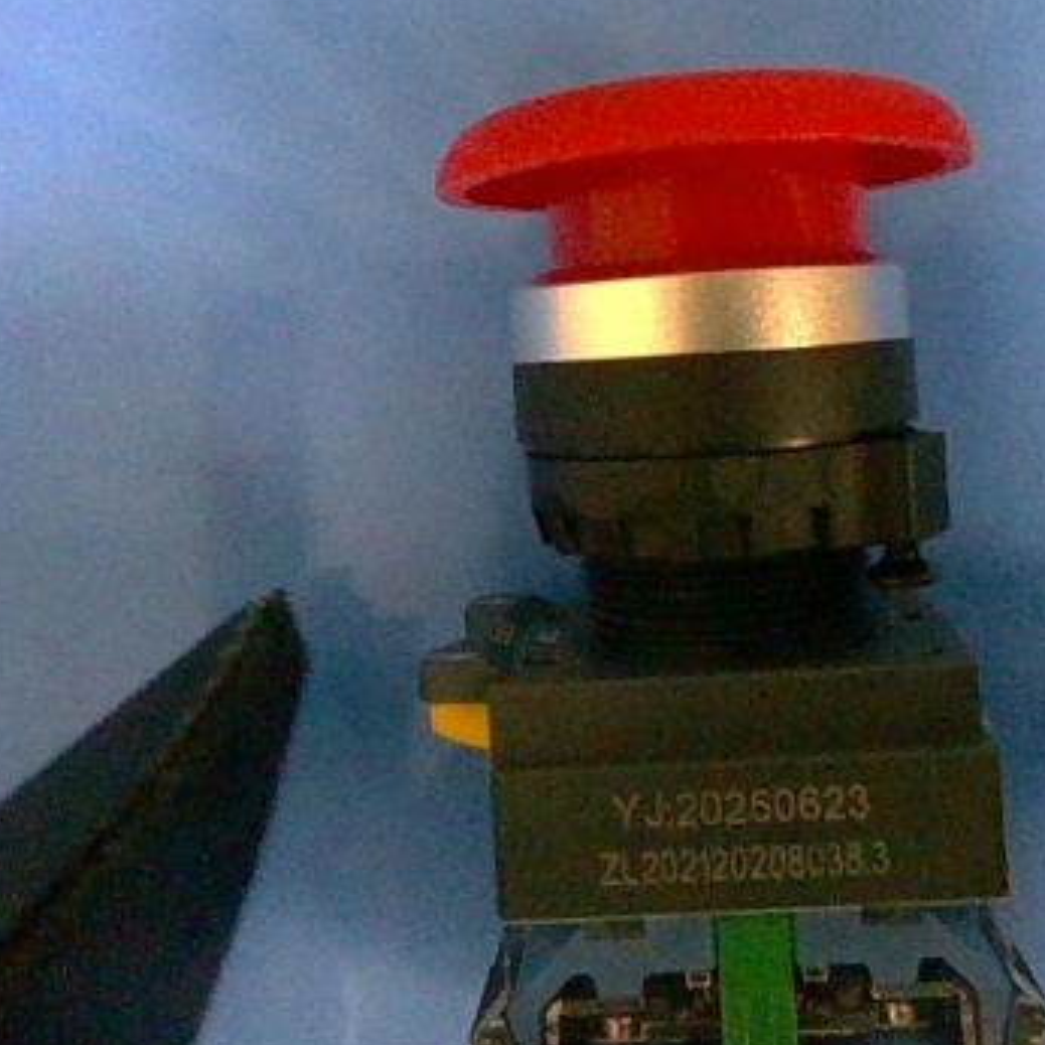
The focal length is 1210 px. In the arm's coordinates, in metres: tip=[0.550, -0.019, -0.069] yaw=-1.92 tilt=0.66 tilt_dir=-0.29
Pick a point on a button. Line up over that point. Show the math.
Button: pixel (711, 536)
Spot straight below the gripper: (732, 609)
Error right in the picture: about -0.003 m
Error up in the picture: about 0.006 m
Picture right, in the arm's axes = (cos(yaw), sin(yaw)) = (cos(-1.92), sin(-1.92)) = (-0.342, -0.940)
Picture up, in the arm's axes = (-sin(yaw), cos(yaw)) = (0.940, -0.342)
Move = error right * picture right + error up * picture up = -0.003 * (-0.342, -0.940) + 0.006 * (0.940, -0.342) = (0.007, 0.001) m
New position = tip + move = (0.550, -0.019) + (0.007, 0.001) = (0.557, -0.018) m
Distance to move = sqrt(0.007^2 + 0.001^2) = 0.007 m
Lined up already (within 0.02 m)? 0.007 < 0.02, so yes
